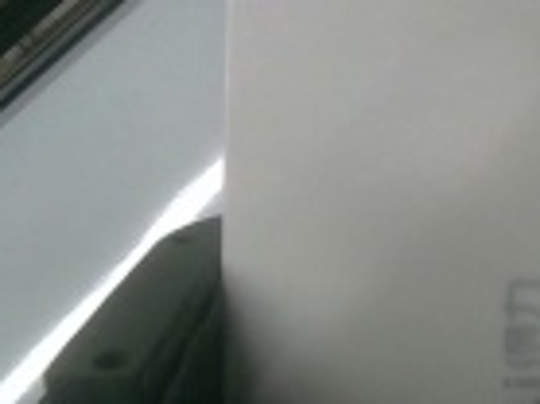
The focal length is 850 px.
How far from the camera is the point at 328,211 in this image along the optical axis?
0.289 feet

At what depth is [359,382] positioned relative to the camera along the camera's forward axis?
0.284 ft

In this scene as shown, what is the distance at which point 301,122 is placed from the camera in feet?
0.294

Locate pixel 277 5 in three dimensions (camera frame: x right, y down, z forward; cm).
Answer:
(0.1, -2.1, 9.1)

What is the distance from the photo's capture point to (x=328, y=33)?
0.295ft

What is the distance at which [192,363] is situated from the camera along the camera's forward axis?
0.263ft

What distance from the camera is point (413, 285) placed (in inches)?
3.39

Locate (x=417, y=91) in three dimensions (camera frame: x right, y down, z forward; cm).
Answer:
(1.6, -1.2, 8.8)

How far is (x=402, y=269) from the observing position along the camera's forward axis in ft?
0.283

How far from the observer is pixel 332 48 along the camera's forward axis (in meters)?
0.090

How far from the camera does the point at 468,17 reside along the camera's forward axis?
8.7cm

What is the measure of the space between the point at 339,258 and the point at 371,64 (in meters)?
0.021

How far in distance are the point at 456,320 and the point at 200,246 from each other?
0.030 m

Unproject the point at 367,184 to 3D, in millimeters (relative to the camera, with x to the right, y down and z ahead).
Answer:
(10, -2, 88)
